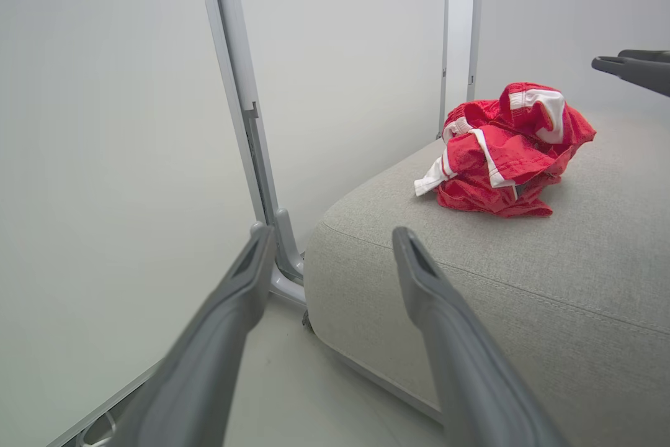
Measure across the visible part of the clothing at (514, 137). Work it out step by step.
Real size: about 16.0 cm
Edge pixels: (478, 211), (541, 85)
Size in pixels = sqrt((541 - 478)^2 + (211 - 85)^2) = 141 px
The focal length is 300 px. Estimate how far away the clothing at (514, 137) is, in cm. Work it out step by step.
Depth = focal length * real size / size in pixels = 300 * 16.0 / 141 = 34.0 cm
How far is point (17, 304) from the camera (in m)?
0.392
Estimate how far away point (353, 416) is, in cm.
53.0
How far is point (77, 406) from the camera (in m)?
0.474
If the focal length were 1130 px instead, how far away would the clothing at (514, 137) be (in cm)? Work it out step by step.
Depth = focal length * real size / size in pixels = 1130 * 16.0 / 141 = 128.2 cm
